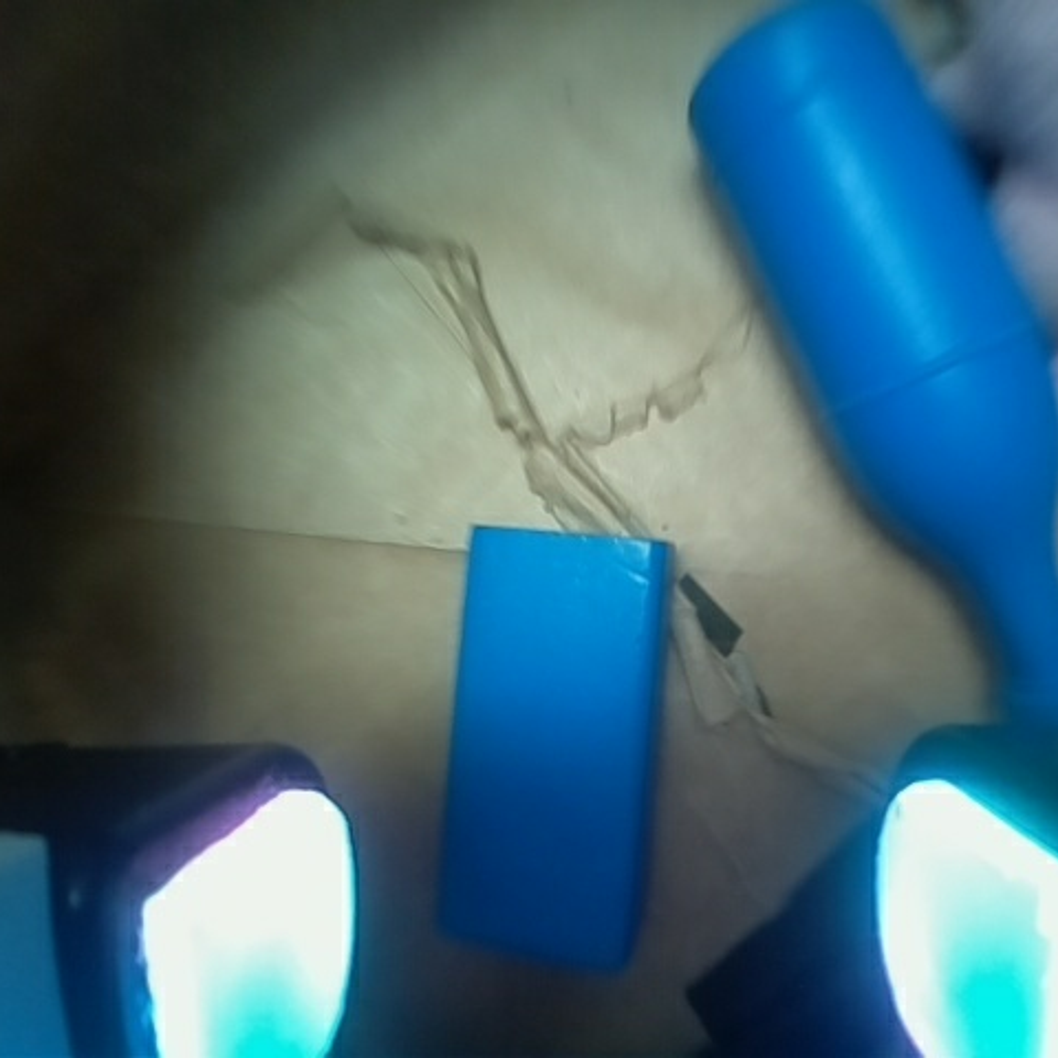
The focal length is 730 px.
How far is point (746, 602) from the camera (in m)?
0.125
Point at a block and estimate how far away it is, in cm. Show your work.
Pixel: (547, 825)
Edge pixels: (536, 959), (572, 537)
Apparent size = √((572 − 536)² + (959 − 537)²) = 424 px
True size ≈ 6.6 cm
Distance from the camera = focal length × true size / apparent size = 730 × 6.6 / 424 = 11.4 cm
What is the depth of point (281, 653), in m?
0.135
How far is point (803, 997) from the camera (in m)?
0.119
